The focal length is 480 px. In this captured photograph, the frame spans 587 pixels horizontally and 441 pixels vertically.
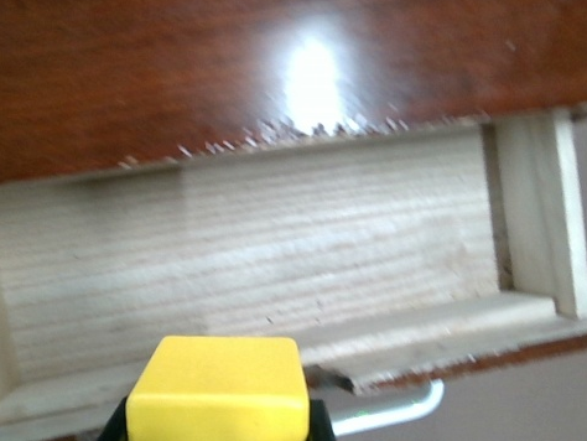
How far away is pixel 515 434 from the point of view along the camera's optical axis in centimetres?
44.5

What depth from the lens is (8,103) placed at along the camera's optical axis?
0.587 ft

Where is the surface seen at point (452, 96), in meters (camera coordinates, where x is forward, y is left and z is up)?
(0.211, -0.067, 0.052)

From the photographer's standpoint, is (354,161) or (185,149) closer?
(185,149)

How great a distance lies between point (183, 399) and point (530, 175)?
24.4 centimetres

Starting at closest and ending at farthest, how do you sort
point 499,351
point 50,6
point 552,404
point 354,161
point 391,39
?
1. point 50,6
2. point 391,39
3. point 499,351
4. point 354,161
5. point 552,404

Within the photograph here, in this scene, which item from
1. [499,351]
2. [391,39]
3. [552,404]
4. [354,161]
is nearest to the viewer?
[391,39]

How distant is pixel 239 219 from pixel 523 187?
0.169 m

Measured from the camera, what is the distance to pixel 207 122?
0.629 feet

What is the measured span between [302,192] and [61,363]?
0.171 m

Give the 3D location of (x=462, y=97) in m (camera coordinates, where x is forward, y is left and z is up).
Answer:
(0.211, -0.071, 0.052)

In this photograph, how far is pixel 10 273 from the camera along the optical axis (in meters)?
0.255

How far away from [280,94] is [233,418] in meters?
0.126

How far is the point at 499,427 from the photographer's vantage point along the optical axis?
17.41 inches

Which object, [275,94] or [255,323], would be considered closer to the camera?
[275,94]

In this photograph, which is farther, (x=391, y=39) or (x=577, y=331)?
(x=577, y=331)

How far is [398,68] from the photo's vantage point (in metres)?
0.207

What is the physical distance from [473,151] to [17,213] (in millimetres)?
274

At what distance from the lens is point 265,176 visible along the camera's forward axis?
0.285 m

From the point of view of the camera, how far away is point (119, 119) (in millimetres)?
186

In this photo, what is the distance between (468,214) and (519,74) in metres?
0.110

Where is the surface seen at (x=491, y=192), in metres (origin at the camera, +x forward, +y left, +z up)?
(0.312, -0.124, 0.017)

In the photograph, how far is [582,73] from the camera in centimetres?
22.3
